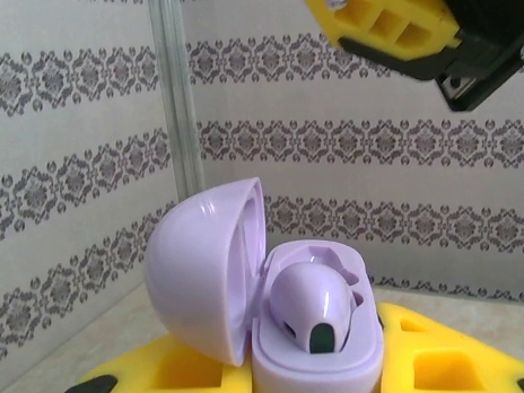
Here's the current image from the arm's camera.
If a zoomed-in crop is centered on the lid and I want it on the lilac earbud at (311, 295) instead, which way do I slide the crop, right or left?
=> right
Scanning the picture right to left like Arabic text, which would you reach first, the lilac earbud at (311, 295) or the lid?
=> the lilac earbud
